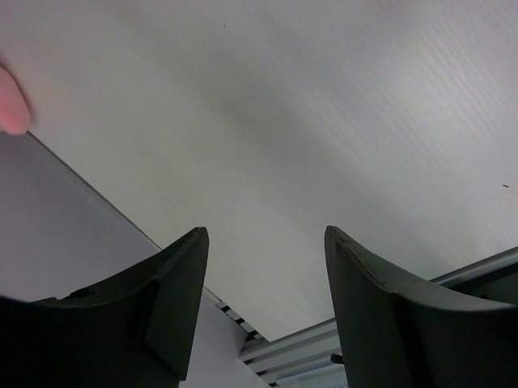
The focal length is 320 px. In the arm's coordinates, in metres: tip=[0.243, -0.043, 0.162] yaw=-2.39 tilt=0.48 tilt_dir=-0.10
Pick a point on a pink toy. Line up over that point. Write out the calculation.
Pink toy: pixel (14, 116)
Spot straight below the gripper: (322, 136)
Gap right in the picture ≈ -0.323 m
Gap up in the picture ≈ 0.003 m
Picture right, in the arm's axes = (cos(yaw), sin(yaw)) = (cos(-2.39), sin(-2.39)) = (-0.731, -0.683)
Picture up, in the arm's axes = (-sin(yaw), cos(yaw)) = (0.683, -0.731)
Move = gap right * picture right + gap up * picture up = -0.323 * (-0.731, -0.683) + 0.003 * (0.683, -0.731) = (0.238, 0.218) m
Goal = tip + move = (0.243, -0.043) + (0.238, 0.218) = (0.481, 0.175) m
Distance to move = sqrt(0.238^2 + 0.218^2) = 0.323 m
Lined up before the move (within 0.02 m)? 0.323 >= 0.02, so no
